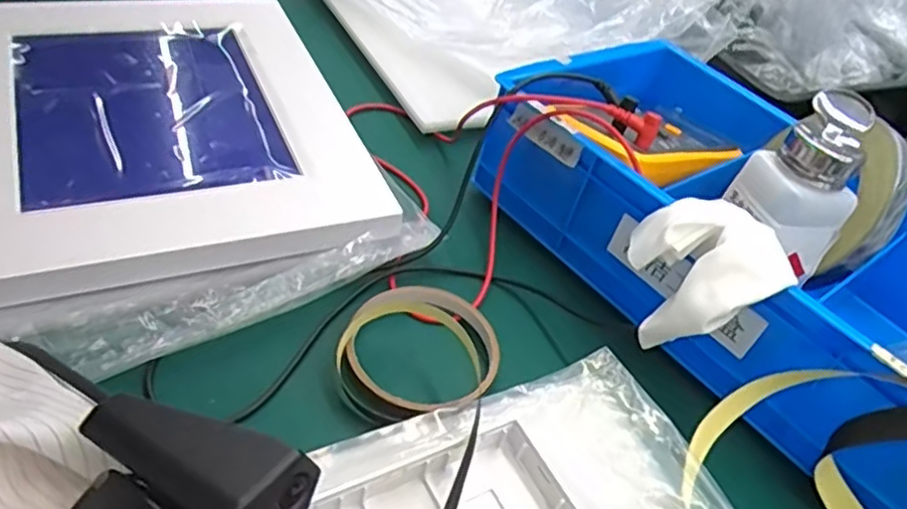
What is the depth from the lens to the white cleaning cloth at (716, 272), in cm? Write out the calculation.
Opposite edges: (637, 336), (790, 263)
Physical span parallel to the image plane: about 8.8 cm
Span in the image = sqrt((790 - 637)^2 + (336 - 263)^2) = 170 px
Focal length: about 680 px
Distance from the camera = focal length * physical span / span in the image = 680 * 8.8 / 170 = 35.2 cm
